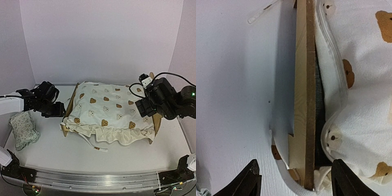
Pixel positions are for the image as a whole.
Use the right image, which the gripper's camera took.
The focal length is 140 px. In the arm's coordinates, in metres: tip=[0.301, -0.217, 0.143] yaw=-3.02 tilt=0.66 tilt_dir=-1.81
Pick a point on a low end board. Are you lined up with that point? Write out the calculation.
Low end board: pixel (304, 101)
Where the gripper would land if it went straight down: (276, 140)
Error right in the picture ≈ 0.016 m
Error up in the picture ≈ 0.054 m
Picture right, in the arm's axes = (cos(yaw), sin(yaw)) = (cos(-3.02), sin(-3.02)) = (-0.993, -0.121)
Picture up, in the arm's axes = (-sin(yaw), cos(yaw)) = (0.121, -0.993)
Move = error right × picture right + error up × picture up = 0.016 × (-0.993, -0.121) + 0.054 × (0.121, -0.993) = (-0.009, -0.056) m
New position = tip + move = (0.301, -0.217) + (-0.009, -0.056) = (0.292, -0.273) m
Length of the move = √((-0.009)² + (-0.056)²) = 0.057 m
Lined up (within 0.02 m)? 0.057 ≥ 0.02, so no
